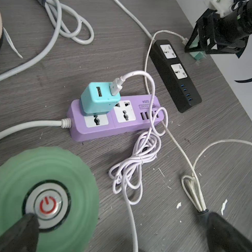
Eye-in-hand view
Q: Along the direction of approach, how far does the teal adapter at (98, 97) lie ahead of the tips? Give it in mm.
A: roughly 134 mm
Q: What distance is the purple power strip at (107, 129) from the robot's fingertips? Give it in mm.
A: roughly 159 mm
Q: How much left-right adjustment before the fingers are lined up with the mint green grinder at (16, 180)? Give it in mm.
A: left 64 mm
